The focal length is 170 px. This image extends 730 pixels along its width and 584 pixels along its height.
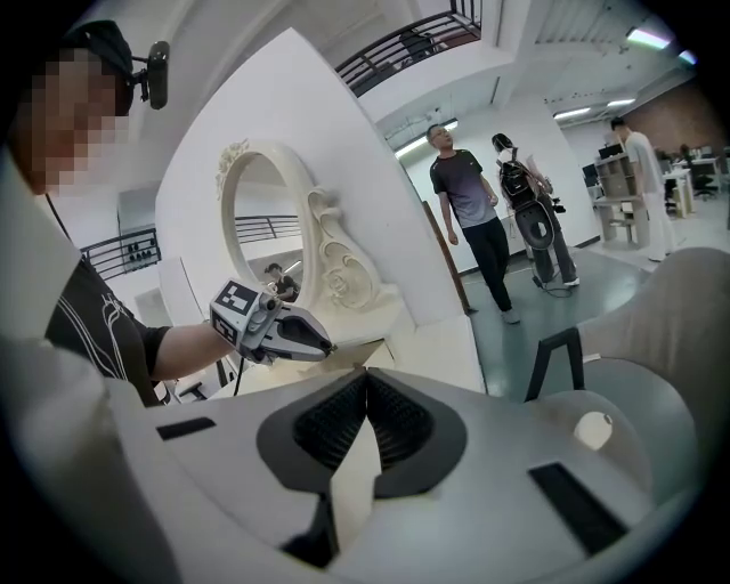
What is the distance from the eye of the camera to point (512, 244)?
223.2 centimetres

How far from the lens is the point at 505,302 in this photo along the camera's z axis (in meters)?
1.373

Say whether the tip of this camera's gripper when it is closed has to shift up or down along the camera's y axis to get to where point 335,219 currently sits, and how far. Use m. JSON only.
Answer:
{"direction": "up", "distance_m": 0.219}

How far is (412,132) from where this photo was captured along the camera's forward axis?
2131mm

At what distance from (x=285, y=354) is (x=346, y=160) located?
1.473ft

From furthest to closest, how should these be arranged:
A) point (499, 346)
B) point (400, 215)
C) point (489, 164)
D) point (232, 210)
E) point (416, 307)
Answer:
point (489, 164) > point (499, 346) > point (232, 210) > point (416, 307) > point (400, 215)

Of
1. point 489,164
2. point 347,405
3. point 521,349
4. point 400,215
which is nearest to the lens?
point 347,405

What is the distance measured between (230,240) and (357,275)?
0.655 metres

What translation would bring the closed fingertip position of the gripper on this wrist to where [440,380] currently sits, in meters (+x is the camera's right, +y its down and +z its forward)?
(0.121, 0.094, 0.131)

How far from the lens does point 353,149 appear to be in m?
0.361

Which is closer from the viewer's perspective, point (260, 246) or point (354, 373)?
point (354, 373)

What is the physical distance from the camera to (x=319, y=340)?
0.270 m

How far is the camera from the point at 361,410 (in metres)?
0.095

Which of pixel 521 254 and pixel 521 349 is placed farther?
pixel 521 254

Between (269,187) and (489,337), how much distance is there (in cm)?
180.1

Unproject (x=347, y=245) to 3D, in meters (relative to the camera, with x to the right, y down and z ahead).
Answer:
(-0.048, -0.097, 0.400)

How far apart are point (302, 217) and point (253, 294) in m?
0.250

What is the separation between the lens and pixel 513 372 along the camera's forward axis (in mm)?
851

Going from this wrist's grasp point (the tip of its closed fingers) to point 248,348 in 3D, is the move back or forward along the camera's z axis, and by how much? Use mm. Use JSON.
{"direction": "forward", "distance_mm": 111}

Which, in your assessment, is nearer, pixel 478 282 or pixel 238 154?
pixel 238 154

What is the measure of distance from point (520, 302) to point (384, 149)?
1971 millimetres

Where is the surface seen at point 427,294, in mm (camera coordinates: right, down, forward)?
(142, 20, 400)

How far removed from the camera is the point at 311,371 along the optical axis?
1.047ft

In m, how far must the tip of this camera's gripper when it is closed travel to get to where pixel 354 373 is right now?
0.006

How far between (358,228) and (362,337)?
0.862ft

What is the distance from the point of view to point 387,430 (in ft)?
0.274

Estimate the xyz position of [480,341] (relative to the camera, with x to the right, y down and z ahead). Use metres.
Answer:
(0.981, 0.479, 1.305)
